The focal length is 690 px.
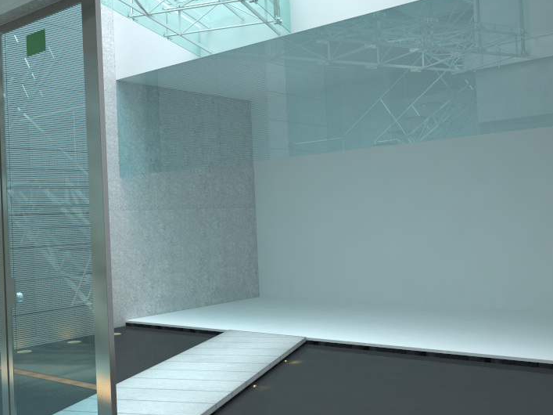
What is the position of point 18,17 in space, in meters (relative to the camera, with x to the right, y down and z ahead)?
(-1.22, -0.90, 3.23)

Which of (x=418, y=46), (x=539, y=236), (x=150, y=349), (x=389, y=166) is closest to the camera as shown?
(x=418, y=46)

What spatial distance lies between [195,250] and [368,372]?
3978mm

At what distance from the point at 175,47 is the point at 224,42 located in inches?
26.4

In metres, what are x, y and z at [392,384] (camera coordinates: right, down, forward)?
(0.74, 1.13, 4.50)

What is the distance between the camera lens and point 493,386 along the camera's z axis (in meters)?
4.35

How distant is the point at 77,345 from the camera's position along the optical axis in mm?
2984

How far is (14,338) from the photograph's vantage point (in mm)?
3303

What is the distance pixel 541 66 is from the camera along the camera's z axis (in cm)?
478

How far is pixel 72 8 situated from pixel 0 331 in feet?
5.26

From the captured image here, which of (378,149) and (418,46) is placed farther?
(378,149)

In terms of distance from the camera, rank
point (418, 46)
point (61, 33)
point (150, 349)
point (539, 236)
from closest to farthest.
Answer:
point (61, 33) < point (418, 46) < point (150, 349) < point (539, 236)

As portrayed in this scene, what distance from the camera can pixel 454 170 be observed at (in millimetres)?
7610

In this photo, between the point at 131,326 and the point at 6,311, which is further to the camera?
the point at 131,326

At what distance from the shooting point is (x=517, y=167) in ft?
23.6

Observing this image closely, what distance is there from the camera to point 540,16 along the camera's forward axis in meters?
4.78

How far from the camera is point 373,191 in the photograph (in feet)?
27.0

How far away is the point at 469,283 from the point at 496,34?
10.9 ft

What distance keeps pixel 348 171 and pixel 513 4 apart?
12.4ft

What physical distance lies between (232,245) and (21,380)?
5747 millimetres

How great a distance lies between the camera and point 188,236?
8363 millimetres

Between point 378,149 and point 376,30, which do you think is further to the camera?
point 378,149

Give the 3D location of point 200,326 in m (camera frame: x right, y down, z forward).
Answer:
(-0.76, 1.18, 6.91)
